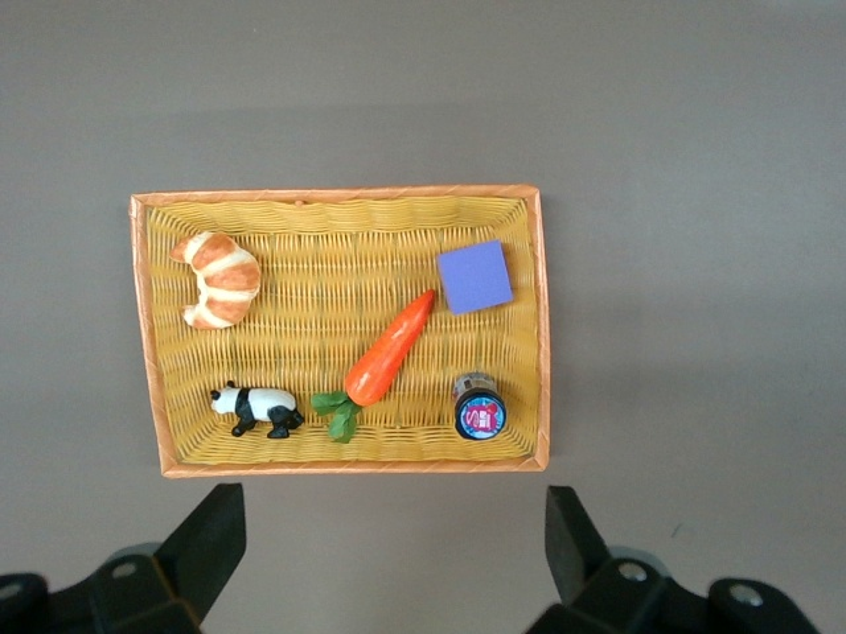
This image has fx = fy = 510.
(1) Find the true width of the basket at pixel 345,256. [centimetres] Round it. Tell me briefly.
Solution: The real-world width of the basket at pixel 345,256 is close to 28 centimetres.
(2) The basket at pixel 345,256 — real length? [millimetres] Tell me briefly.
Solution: The longest measurement of the basket at pixel 345,256 is around 394 millimetres.
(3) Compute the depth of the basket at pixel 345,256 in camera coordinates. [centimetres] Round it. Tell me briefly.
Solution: In this image, the depth of the basket at pixel 345,256 is roughly 55 centimetres.
